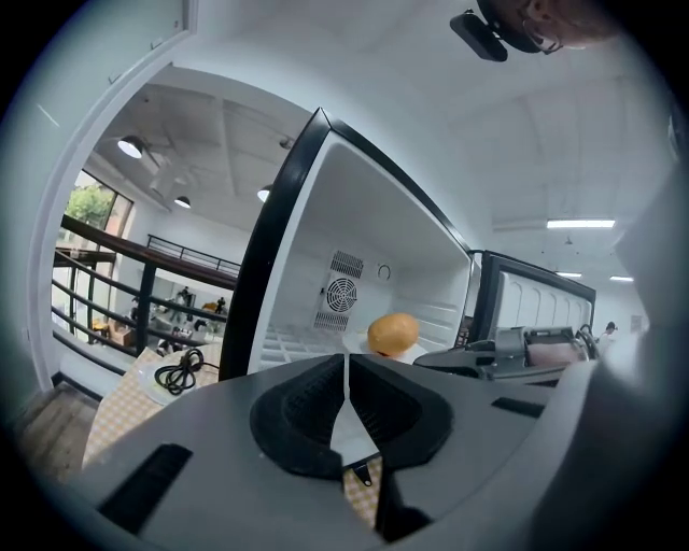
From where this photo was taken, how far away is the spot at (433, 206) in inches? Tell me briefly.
Approximately 8.5 inches.
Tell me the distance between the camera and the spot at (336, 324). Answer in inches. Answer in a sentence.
It's roughly 15.1 inches from the lens.
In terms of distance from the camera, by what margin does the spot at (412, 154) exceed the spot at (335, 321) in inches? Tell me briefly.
37.0 inches behind.
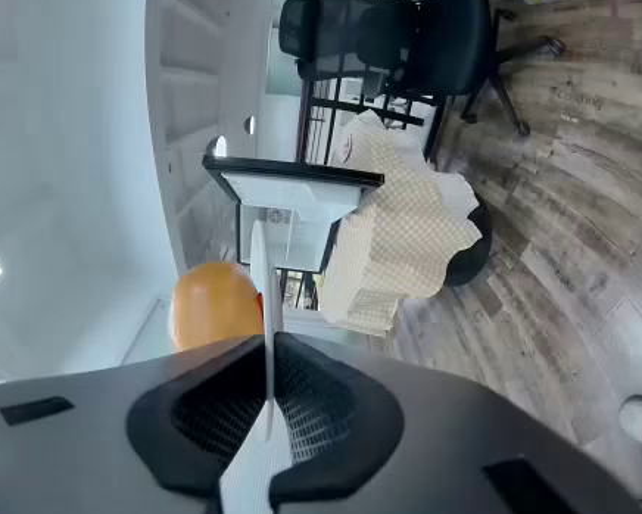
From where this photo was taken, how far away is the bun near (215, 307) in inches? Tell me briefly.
Approximately 4.8 inches.
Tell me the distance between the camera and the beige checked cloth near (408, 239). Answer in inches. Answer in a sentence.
It's roughly 27.6 inches from the lens.
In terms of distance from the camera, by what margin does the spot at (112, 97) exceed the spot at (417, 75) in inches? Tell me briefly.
7.7 inches behind.
